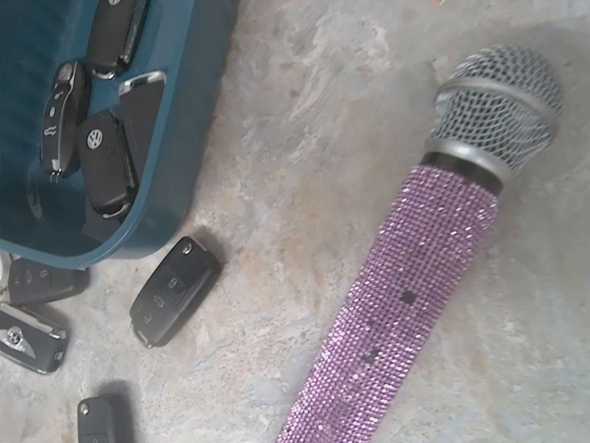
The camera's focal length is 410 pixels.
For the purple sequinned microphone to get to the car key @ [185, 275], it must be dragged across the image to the left.
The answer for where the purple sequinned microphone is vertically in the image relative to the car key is up.
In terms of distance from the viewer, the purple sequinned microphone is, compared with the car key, closer.
